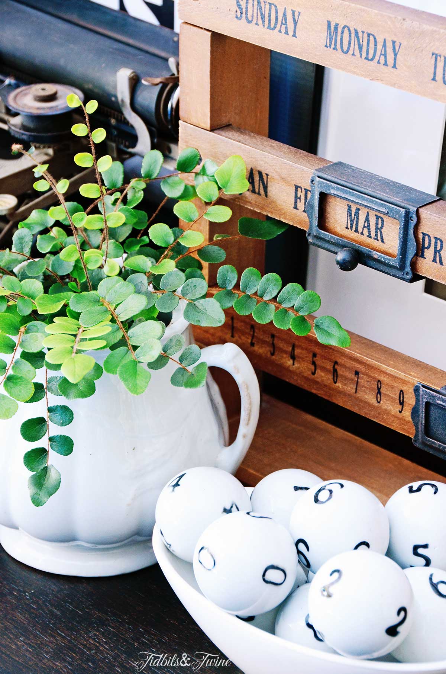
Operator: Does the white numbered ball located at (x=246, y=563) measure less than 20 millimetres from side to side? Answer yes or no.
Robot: No.
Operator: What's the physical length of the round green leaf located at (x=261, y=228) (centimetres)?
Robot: It measures roughly 2.5 centimetres.
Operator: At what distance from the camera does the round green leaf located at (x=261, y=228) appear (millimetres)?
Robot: I'd estimate 639 millimetres.
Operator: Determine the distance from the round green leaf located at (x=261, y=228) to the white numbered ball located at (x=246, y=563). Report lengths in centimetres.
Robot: Looks like 19.6 centimetres.
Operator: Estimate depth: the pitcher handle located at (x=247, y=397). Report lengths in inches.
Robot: Maybe 24.5 inches.
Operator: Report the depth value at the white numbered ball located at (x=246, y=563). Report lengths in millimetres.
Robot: Estimated at 512 millimetres.
